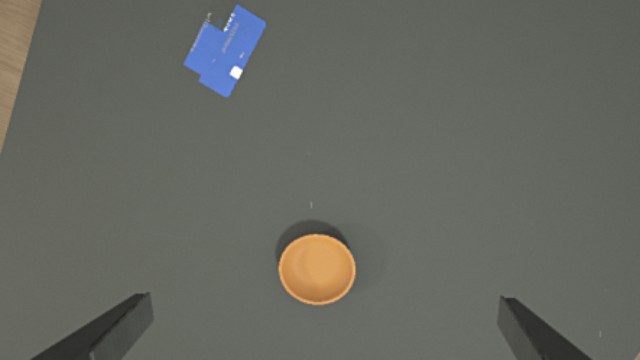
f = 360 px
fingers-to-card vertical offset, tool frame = up by 10 centimetres
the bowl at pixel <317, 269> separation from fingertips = 32 centimetres
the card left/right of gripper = left
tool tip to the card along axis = 28 centimetres
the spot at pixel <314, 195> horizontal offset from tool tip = left by 4 centimetres
